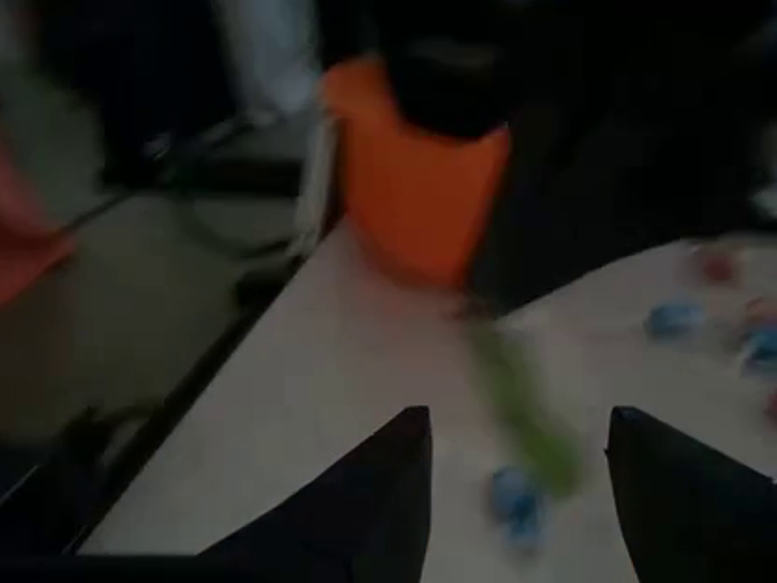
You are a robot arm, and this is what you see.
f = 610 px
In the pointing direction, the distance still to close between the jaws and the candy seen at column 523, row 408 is 22.0cm.
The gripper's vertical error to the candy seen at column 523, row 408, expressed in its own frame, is 11.4cm down.
